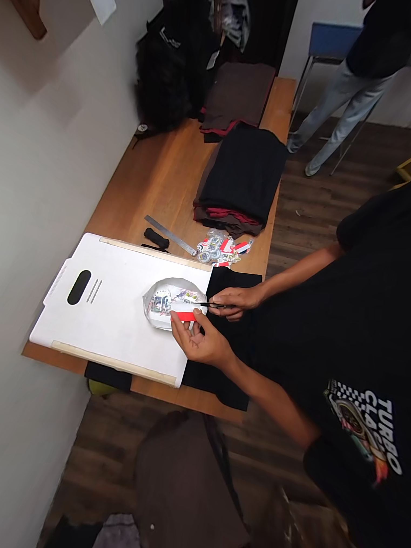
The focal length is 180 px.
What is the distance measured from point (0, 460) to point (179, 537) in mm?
1336

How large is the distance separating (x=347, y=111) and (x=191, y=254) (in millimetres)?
1925

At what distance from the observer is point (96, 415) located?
1.312m

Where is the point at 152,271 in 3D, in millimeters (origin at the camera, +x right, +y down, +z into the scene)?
(-188, -9, 628)

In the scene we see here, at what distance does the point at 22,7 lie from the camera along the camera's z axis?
0.489 metres

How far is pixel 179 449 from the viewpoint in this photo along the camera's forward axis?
30.82 inches

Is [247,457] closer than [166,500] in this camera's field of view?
No

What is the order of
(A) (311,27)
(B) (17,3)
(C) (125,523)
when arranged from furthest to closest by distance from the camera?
(A) (311,27), (C) (125,523), (B) (17,3)

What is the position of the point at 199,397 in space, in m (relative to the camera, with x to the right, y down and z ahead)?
(-0.024, 0.466, 0.665)

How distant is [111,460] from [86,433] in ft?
0.861

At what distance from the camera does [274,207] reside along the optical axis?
0.879 meters

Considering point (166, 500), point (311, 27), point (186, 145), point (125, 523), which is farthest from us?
point (311, 27)

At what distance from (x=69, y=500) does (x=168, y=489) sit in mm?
1067

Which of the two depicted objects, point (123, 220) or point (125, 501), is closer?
point (123, 220)

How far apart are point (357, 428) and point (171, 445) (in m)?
0.883

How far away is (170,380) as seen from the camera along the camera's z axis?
1.723ft

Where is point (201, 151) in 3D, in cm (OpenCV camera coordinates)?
(-2.1, -69.9, 100.1)

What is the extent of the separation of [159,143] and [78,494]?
7.598 ft

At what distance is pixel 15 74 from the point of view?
1.931ft

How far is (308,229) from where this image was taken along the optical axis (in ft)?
5.773

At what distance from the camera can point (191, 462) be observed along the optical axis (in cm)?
76.7

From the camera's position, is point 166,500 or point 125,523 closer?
point 166,500

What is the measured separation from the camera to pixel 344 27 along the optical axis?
4.831ft
